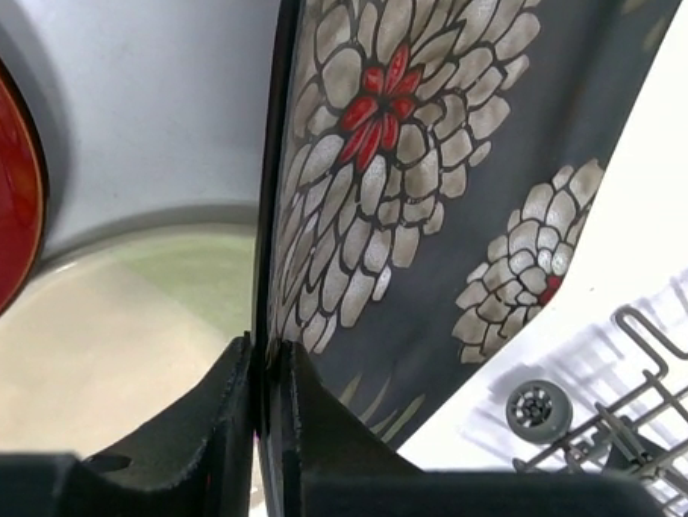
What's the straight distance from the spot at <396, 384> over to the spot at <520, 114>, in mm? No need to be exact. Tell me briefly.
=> Between the spot at <396, 384> and the spot at <520, 114>, the distance is 102 millimetres.
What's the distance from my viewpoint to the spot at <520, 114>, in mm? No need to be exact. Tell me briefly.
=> The z-distance from the camera to the spot at <520, 114> is 204 millimetres.
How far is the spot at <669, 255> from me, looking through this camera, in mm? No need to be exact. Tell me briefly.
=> In camera coordinates, the spot at <669, 255> has a depth of 326 millimetres.
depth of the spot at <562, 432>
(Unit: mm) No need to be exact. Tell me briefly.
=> The spot at <562, 432> sits 330 millimetres from the camera.
